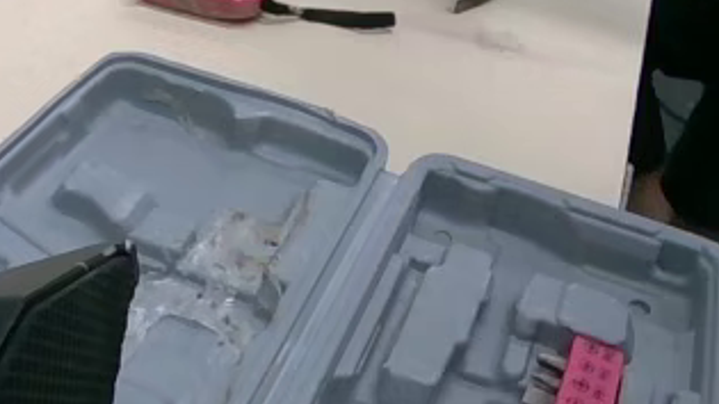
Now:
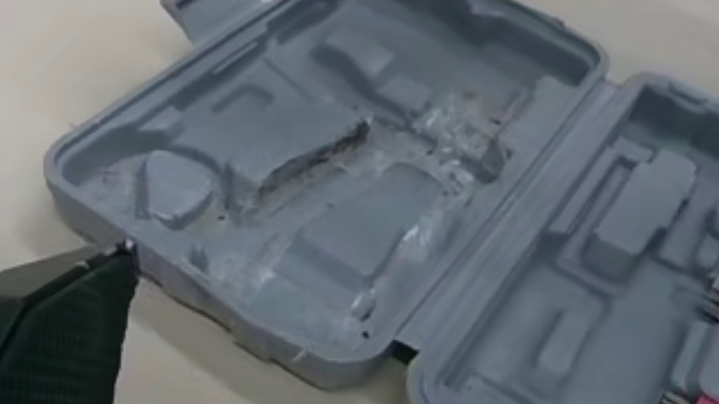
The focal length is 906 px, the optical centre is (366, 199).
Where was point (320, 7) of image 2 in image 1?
[62, 139]
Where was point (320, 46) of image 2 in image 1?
[61, 191]
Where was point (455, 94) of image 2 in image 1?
[223, 219]
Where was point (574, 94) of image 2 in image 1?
[353, 196]
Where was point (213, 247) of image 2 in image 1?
out of view
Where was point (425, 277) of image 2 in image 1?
out of view
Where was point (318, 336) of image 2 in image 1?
out of view
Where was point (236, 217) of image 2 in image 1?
out of view
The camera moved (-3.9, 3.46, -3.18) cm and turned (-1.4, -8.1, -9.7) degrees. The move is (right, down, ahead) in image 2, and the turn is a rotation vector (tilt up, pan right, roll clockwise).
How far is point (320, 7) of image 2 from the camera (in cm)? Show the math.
Same point in image 1: (62, 139)
Lens distortion: small
With the camera's turn undone = (62, 139) rotated by (1.4, 8.1, 9.7) degrees = (213, 81)
Parallax in x = 213 − 320 = -107 px
Pixels from centre = 213 − 366 = -153 px
Depth = (focal length × move right − pixels from centre × move ahead) ÷ parallax = (906 × (-3.9) − (-153) × (-3.18)) ÷ (-107) = (-3533.4 − 486.54) ÷ (-107) = -4019.94 ÷ (-107) = 37.6 cm
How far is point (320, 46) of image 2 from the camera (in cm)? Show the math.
Same point in image 1: (61, 191)
Lens distortion: small
With the camera's turn undone = (61, 191) rotated by (1.4, 8.1, 9.7) degrees = (204, 131)
Parallax in x = 204 − 320 = -116 px
Pixels from centre = 204 − 366 = -162 px
Depth = (focal length × move right − pixels from centre × move ahead) ÷ parallax = (906 × (-3.9) − (-162) × (-3.18)) ÷ (-116) = (-3533.4 − 515.16) ÷ (-116) = -4048.56 ÷ (-116) = 34.9 cm
